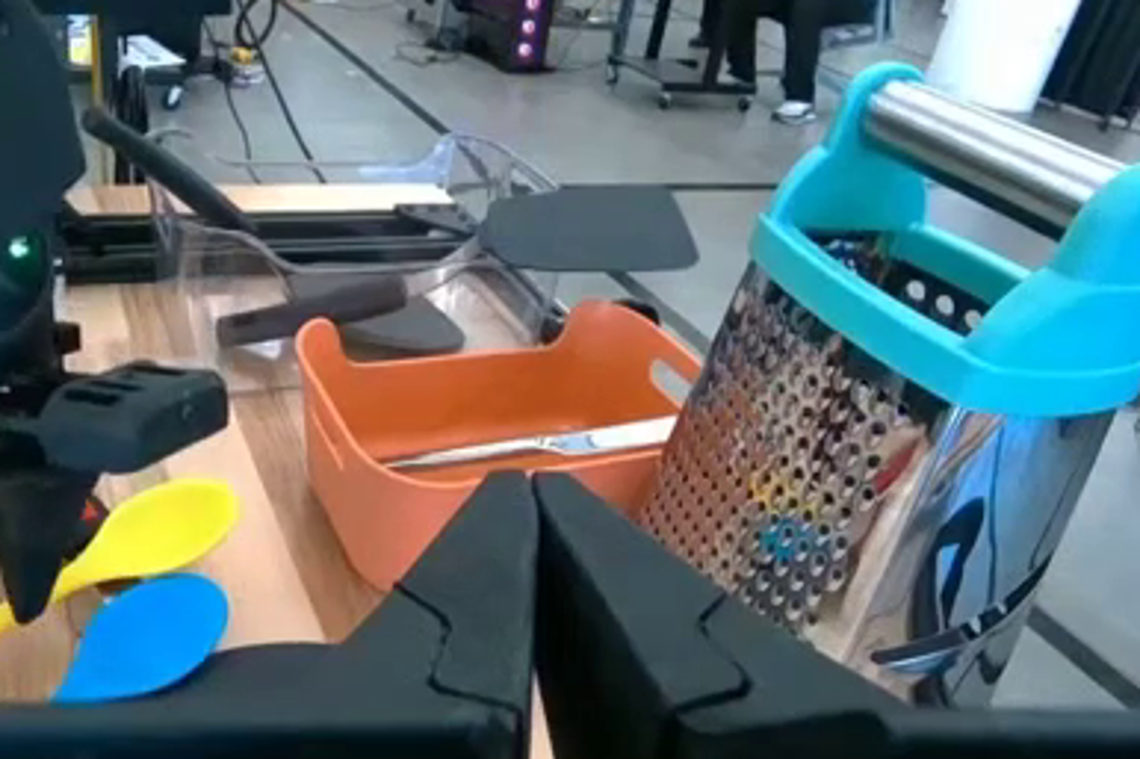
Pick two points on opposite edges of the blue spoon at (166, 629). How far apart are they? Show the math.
Physical size ≈ 6.5 cm
Edge pixels: (64, 681), (225, 600)
Size in the image = √((225 − 64)² + (681 − 600)²) = 180 px
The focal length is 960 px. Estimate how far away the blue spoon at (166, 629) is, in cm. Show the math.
Depth = focal length × physical size / size in the image = 960 × 6.5 / 180 = 34.7 cm
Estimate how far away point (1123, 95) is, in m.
5.117
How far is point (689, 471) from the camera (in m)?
0.370
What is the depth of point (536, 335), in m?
0.638
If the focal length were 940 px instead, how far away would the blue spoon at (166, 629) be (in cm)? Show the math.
Depth = focal length × physical size / size in the image = 940 × 6.5 / 180 = 33.9 cm
